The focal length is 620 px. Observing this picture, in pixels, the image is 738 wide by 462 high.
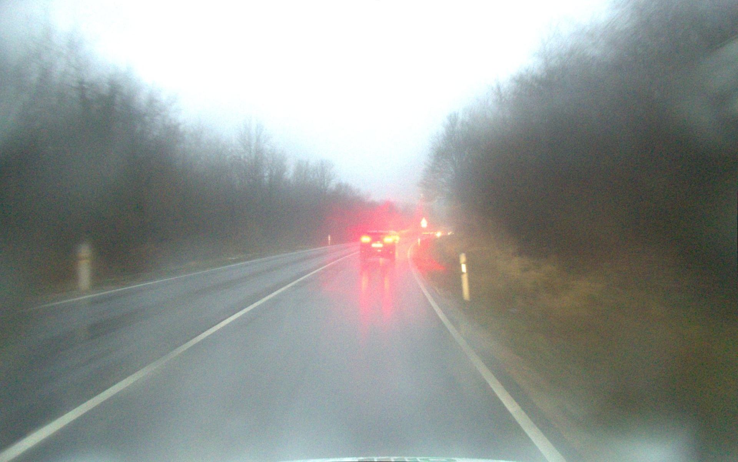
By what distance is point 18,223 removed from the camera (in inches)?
807

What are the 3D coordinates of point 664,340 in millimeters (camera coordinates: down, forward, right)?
(1610, 9308, 4335)

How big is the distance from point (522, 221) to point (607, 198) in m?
12.1

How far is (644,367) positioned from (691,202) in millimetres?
6342

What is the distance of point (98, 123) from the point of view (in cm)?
3160

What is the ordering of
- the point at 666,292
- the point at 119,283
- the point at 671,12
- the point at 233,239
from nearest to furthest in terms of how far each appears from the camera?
the point at 671,12, the point at 666,292, the point at 119,283, the point at 233,239

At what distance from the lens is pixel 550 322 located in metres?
10.9

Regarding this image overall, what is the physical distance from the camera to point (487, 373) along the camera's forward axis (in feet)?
22.5

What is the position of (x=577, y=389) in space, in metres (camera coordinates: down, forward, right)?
(1.61, 6.48, 2.12)

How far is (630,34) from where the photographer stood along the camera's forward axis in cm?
486

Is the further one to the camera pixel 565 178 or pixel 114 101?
pixel 114 101

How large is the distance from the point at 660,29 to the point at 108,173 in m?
31.7

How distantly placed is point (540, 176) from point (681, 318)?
16.2 meters

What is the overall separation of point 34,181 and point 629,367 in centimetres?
1958

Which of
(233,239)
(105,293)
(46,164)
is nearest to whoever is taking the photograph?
(105,293)

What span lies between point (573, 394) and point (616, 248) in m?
11.4

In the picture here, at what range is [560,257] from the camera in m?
19.2

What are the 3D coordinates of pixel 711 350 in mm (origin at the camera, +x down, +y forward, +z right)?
(1558, 8252, 4478)

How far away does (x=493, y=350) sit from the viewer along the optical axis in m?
8.73

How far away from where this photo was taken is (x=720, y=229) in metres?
12.0

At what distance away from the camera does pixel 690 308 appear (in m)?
10.4

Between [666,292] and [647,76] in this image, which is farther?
[666,292]
